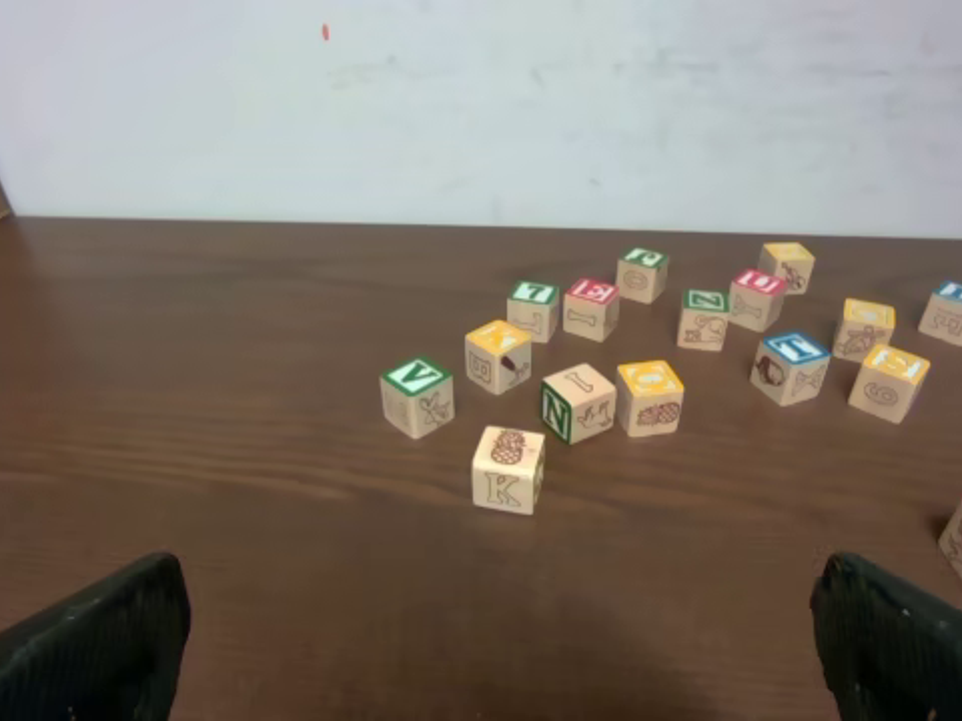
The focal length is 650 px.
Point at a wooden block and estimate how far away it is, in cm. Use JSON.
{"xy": [512, 449], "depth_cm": 31.3}
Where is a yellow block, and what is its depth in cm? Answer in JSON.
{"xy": [888, 361], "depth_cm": 37.3}
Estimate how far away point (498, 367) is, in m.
0.39
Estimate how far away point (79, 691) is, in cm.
7.5
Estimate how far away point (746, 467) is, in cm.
34.5
